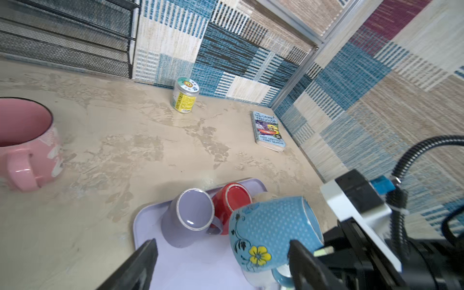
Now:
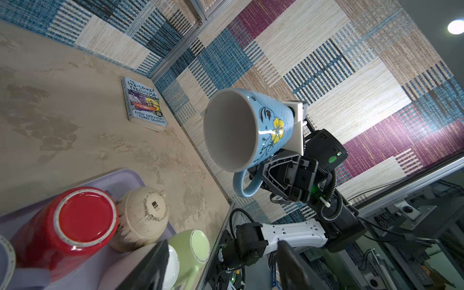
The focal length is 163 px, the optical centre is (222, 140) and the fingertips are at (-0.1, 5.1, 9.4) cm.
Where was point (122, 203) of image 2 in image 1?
[255, 199]
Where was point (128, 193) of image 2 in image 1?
[257, 195]
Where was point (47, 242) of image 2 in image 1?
[223, 207]
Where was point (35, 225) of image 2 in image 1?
[217, 198]
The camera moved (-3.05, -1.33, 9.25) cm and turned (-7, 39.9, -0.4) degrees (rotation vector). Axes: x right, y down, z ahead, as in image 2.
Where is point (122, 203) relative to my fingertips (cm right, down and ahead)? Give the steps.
Same point in image 1: (255, 199)
Lens distortion: small
With the camera's turn undone = (255, 199) rotated by (7, -39.9, 0.4) degrees = (134, 182)
Parallax in y = 182 - 203 = -21 px
Pixels from centre = 182 - 140 = 42 px
Depth = (focal length * move down - pixels from centre * move ahead) / parallax = (163 * (-1.33) - 42 * 9.25) / (-21) = (-216.79 - 388.5) / (-21) = -605.29 / (-21) = 28.8 cm
Right of the camera: about -17.8 cm
Down from the camera: about 10.5 cm
From the fingertips = (right, down, depth) - fingertips = (-17.8, 10.5, 28.8) - (-0.1, 5.1, 9.4) = (-17.7, 5.4, 19.4) cm
Is that point where the fingertips would close? no
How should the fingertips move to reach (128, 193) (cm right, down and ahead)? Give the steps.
Same point in image 1: (257, 195)
Lens distortion: small, but non-square pixels can throw off triangulation
Estimated depth: about 29.7 cm
Right of the camera: about -17.3 cm
Down from the camera: about 9.1 cm
From the fingertips = (right, down, depth) - fingertips = (-17.3, 9.1, 29.7) - (-0.1, 5.1, 9.4) = (-17.2, 4.0, 20.3) cm
Is that point where the fingertips would close? no
